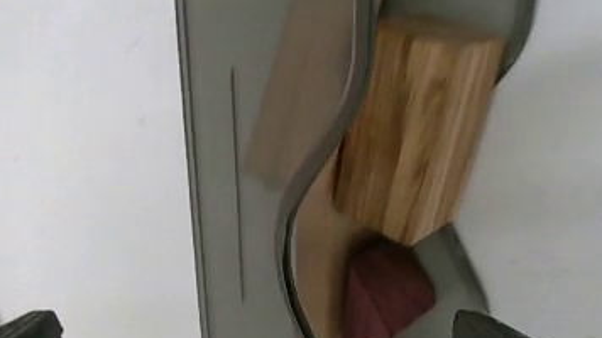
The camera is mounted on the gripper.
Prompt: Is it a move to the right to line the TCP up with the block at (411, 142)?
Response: yes

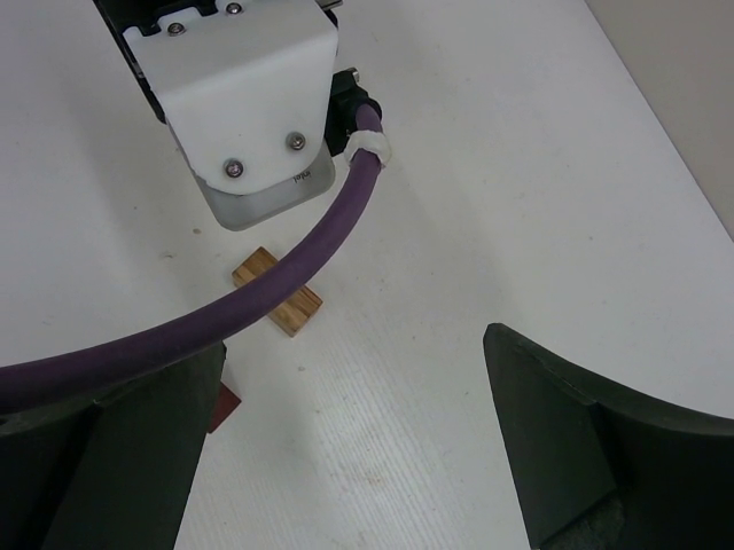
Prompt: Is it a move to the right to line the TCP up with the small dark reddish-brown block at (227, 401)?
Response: no

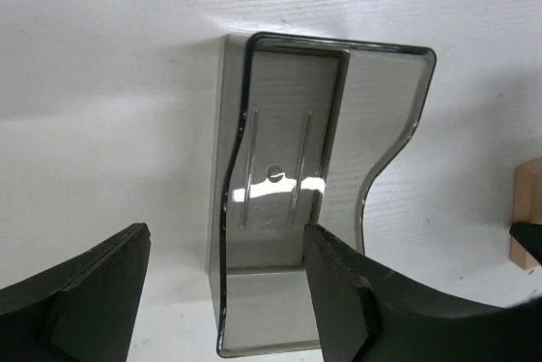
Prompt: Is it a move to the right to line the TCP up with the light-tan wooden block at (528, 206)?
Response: yes

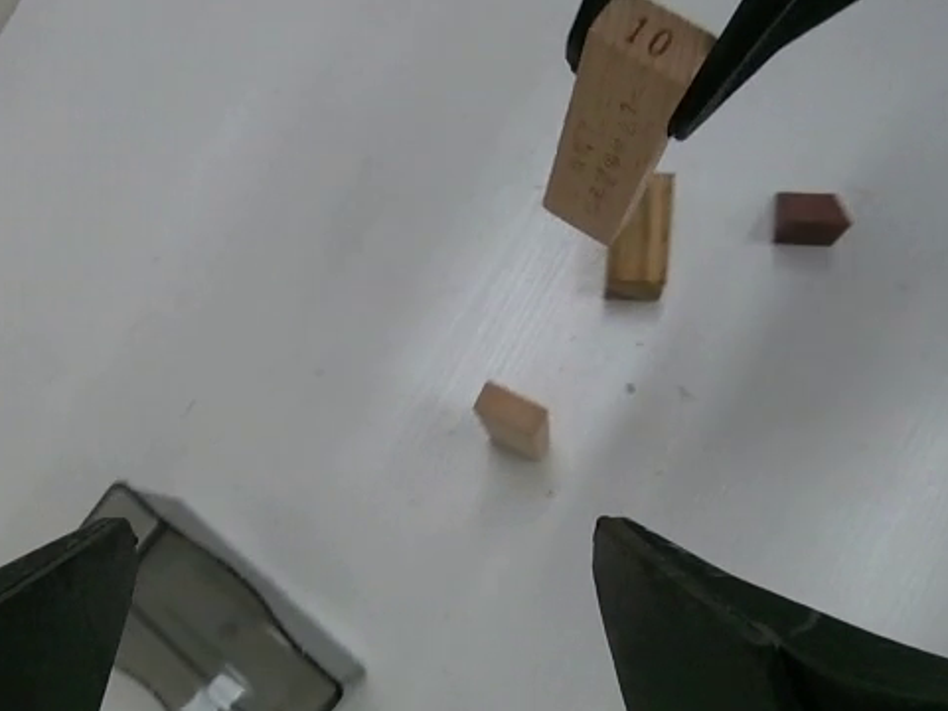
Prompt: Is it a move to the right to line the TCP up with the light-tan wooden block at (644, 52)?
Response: yes

